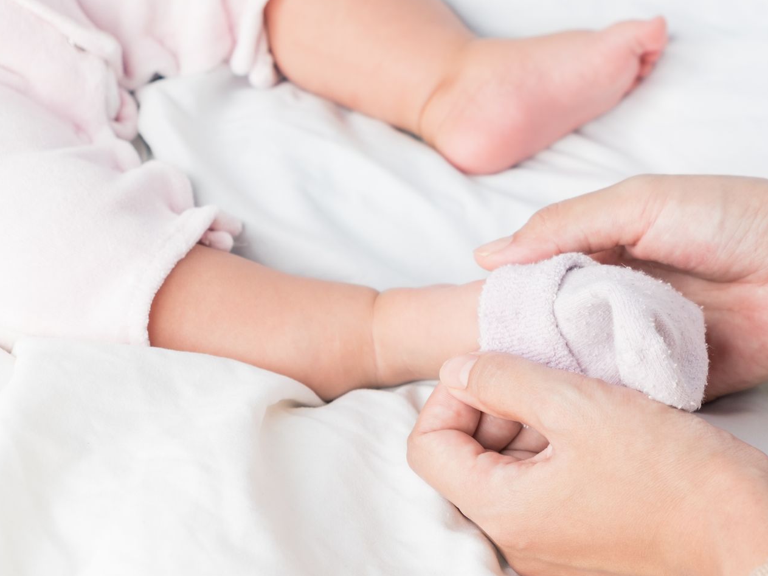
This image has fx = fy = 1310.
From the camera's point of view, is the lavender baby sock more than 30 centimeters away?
Yes
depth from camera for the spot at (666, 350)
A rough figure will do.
45 centimeters
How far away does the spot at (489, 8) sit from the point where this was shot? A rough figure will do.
66 centimeters
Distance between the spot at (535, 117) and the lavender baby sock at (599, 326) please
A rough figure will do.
17 centimeters
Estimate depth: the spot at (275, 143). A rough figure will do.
59 centimeters
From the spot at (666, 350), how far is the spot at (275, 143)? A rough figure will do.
23 centimeters
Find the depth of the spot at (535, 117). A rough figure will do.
60 centimeters
